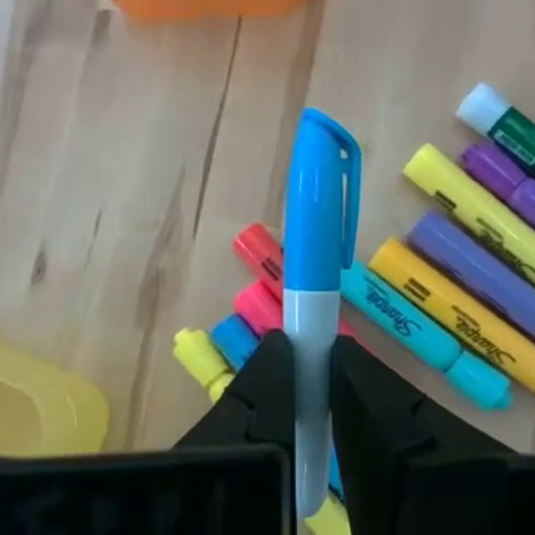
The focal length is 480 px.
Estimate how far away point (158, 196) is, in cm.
26.0
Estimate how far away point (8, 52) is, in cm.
28.3
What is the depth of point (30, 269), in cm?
26.3
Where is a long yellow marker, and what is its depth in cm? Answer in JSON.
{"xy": [419, 281], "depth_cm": 22.2}
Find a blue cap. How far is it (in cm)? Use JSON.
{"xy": [323, 171], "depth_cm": 9.6}
